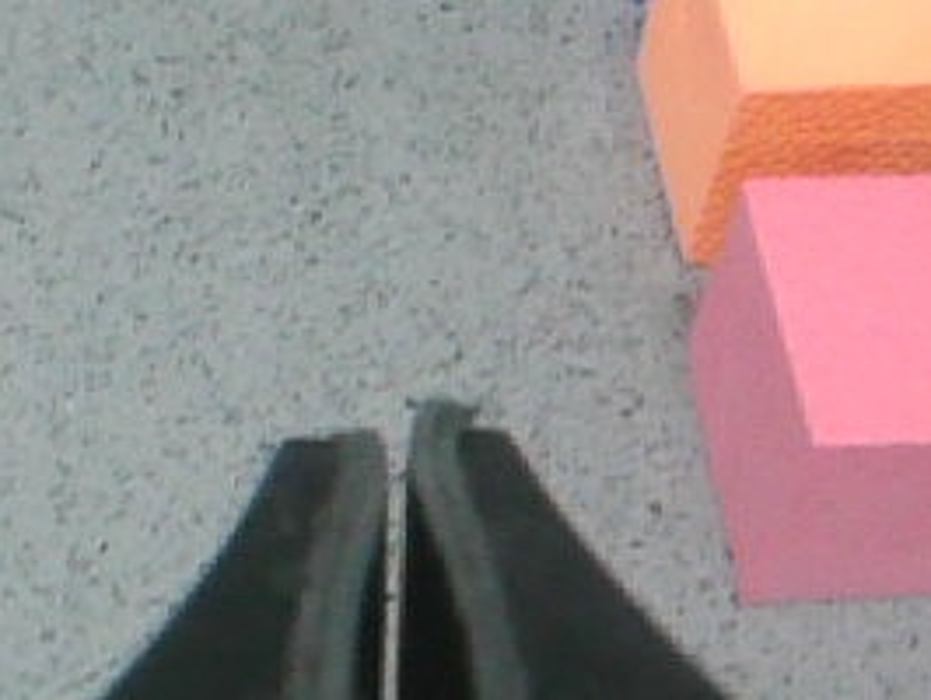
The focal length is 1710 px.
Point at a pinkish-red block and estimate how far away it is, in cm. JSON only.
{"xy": [922, 407], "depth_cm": 29.3}
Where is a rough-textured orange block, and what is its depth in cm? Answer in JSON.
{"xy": [820, 29], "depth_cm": 35.1}
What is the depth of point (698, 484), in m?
0.347
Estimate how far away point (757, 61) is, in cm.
34.4
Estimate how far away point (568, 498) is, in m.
0.344
